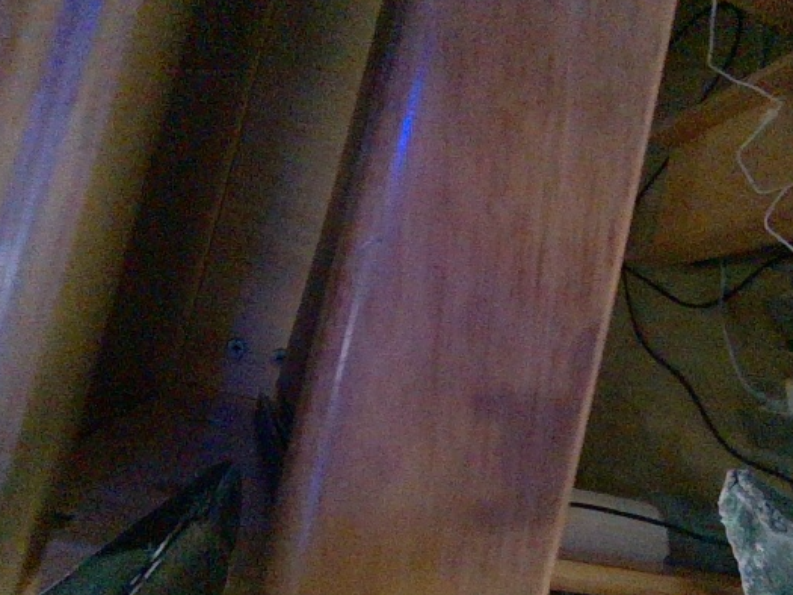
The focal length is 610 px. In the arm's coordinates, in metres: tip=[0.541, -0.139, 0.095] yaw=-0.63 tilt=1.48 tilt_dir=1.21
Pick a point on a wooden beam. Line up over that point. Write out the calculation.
Wooden beam: pixel (458, 339)
Spot straight below the gripper: (479, 487)
Offset right in the picture ≈ 0.021 m (as if seen from straight overhead; perspective puts the point's pixel left of the landing spot)
Offset up in the picture ≈ 0.013 m
Picture right, in the arm's axes = (cos(yaw), sin(yaw)) = (cos(-0.63), sin(-0.63)) = (0.808, -0.589)
Picture up, in the arm's axes = (-sin(yaw), cos(yaw)) = (0.589, 0.808)
Move = offset right × picture right + offset up × picture up = 0.021 × (0.808, -0.589) + 0.013 × (0.589, 0.808) = (0.025, -0.002) m
Target = tip + move = (0.541, -0.139) + (0.025, -0.002) = (0.566, -0.141) m
Distance to move = √(0.025² + (-0.002)²) = 0.025 m
Lined up before moving (within 0.02 m)? 0.025 ≥ 0.02, so no
